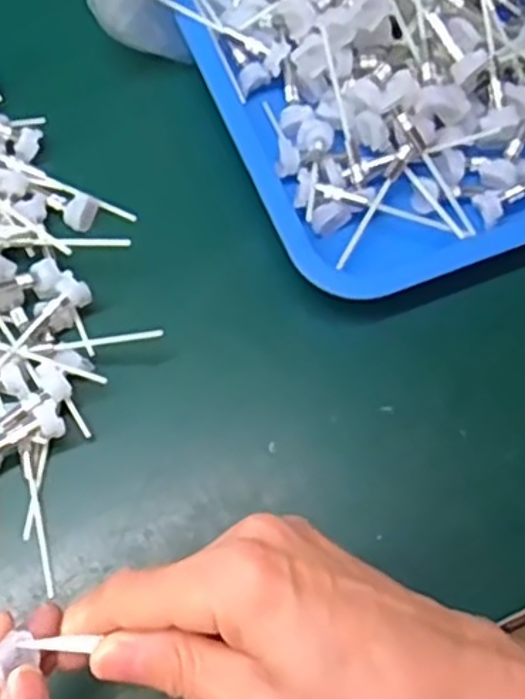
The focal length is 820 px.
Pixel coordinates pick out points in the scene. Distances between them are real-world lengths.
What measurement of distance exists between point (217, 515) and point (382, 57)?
24.7 centimetres

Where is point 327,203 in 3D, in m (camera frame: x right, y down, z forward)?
(0.031, -0.071, 0.413)

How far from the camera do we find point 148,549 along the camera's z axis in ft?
1.177

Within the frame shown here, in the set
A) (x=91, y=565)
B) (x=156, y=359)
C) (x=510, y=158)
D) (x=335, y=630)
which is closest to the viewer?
(x=335, y=630)

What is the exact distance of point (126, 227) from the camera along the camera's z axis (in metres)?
0.421

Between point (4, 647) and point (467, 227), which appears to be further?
point (467, 227)

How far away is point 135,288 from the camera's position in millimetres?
411

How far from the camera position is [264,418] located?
38.5 centimetres

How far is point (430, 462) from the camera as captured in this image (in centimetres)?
38.8

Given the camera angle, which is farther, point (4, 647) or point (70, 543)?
point (70, 543)

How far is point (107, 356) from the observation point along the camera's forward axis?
0.389 m

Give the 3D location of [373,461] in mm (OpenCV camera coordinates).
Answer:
(51, 53, 384)

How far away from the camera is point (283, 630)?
236 mm

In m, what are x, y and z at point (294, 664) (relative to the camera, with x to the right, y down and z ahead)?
(0.009, 0.091, 0.235)

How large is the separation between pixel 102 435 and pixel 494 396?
7.34 inches

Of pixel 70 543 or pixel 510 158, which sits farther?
pixel 510 158

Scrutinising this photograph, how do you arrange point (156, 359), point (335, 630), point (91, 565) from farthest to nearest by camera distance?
1. point (156, 359)
2. point (91, 565)
3. point (335, 630)

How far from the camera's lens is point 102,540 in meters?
0.358

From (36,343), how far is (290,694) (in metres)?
0.212

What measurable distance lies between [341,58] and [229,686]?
1.000 ft

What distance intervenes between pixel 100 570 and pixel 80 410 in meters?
0.074

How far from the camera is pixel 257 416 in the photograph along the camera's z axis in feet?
1.263

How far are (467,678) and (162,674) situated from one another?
0.092m
